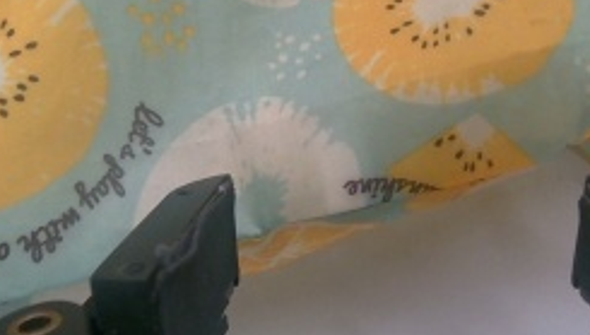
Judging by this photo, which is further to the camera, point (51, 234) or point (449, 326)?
point (449, 326)

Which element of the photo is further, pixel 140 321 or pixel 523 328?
pixel 523 328

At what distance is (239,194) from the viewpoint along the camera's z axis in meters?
0.103

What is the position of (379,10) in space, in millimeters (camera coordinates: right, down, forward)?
(18, -34, 112)

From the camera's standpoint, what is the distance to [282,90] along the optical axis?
11.0 centimetres

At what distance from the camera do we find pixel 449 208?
7.46 inches

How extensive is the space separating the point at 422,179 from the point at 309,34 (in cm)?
3.9

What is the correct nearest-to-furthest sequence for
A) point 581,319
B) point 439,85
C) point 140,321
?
point 140,321 → point 439,85 → point 581,319

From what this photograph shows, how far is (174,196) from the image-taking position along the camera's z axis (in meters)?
0.087

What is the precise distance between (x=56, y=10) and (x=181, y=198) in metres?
0.053

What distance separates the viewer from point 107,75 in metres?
0.113

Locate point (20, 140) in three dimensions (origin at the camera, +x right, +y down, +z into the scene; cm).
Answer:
(-5.3, -0.5, 11.0)

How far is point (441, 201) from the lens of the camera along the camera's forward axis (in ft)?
0.385

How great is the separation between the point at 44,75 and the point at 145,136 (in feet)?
0.072

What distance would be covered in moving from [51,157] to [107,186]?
12 millimetres

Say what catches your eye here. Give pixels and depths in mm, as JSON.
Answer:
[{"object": "cloth", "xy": [360, 37], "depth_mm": 111}]

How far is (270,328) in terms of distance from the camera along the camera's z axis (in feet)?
0.562

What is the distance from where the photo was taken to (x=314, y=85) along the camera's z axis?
0.359 ft
